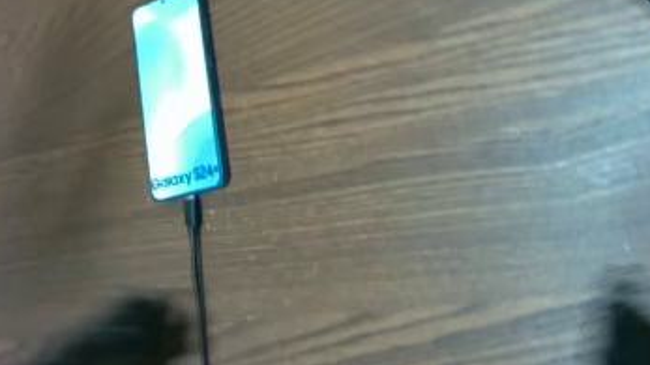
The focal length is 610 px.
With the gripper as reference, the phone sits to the left.
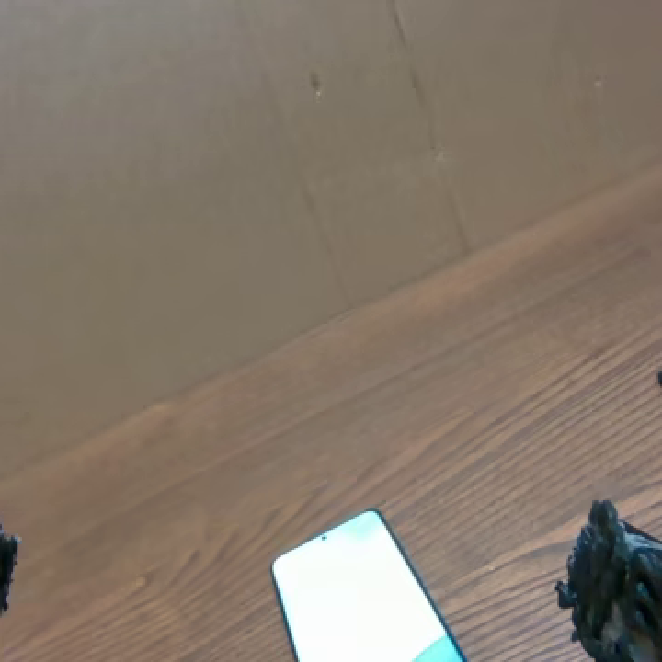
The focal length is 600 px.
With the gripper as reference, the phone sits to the right.
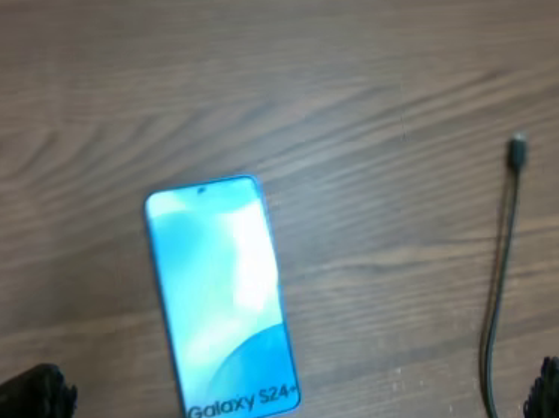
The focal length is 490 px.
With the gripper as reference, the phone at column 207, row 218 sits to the left.
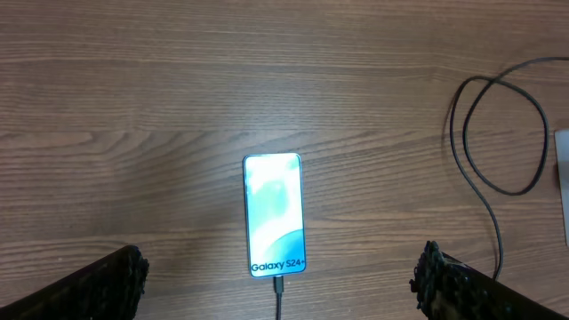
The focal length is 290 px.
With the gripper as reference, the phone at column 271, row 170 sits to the left.
